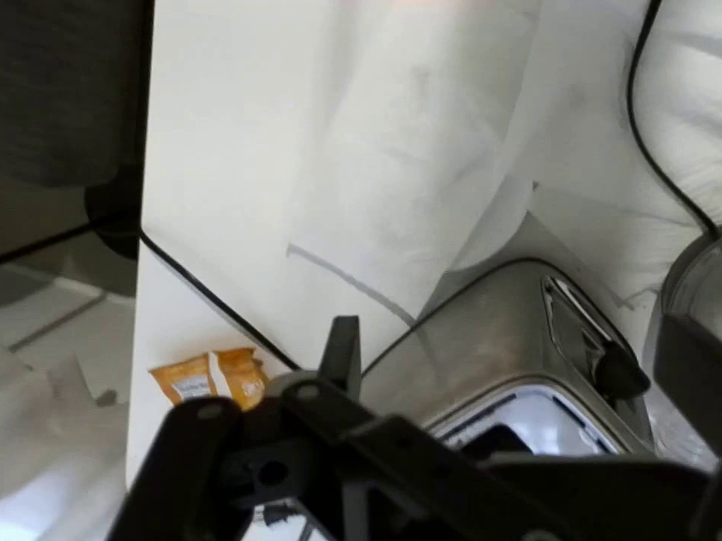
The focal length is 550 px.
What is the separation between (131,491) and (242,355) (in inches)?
19.23

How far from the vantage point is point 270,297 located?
0.569 meters

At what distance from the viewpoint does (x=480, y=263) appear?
0.501 meters

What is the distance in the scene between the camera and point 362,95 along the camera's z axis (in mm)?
471

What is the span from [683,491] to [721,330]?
1.393ft

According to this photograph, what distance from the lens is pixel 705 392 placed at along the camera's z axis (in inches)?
5.04

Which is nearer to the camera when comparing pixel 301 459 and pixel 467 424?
pixel 301 459

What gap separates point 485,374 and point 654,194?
8.98 inches

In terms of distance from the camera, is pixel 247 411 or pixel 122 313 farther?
pixel 122 313

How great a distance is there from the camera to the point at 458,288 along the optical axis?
0.514 metres

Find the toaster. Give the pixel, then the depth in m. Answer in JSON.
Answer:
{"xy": [483, 346], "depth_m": 0.392}

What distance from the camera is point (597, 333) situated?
16.87 inches

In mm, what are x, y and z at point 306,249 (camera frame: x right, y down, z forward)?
(-52, -21, 538)

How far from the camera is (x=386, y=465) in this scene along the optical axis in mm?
85

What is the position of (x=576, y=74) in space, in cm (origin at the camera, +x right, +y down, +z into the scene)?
(16.9, -15.4, 42.3)

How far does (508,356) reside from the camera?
361mm

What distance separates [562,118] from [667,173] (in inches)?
3.88

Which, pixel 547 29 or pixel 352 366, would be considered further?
pixel 547 29
